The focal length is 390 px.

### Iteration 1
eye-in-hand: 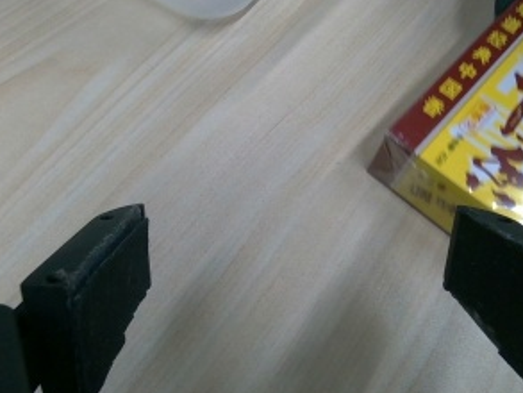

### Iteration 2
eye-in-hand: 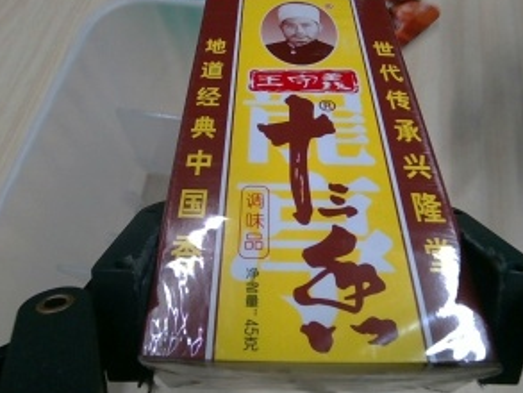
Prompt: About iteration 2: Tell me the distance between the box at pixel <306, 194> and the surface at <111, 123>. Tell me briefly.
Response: It comes to 14.7 cm.

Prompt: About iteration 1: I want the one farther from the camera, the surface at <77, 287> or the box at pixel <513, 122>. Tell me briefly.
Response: It would be the box at pixel <513, 122>.

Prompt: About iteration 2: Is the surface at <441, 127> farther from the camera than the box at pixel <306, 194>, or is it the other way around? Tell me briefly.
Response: the surface at <441, 127>

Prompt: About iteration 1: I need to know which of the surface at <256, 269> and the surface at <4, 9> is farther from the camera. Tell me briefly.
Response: It would be the surface at <4, 9>.

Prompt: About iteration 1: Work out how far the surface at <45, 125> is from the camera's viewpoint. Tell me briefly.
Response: The camera is 14.7 cm from the surface at <45, 125>.

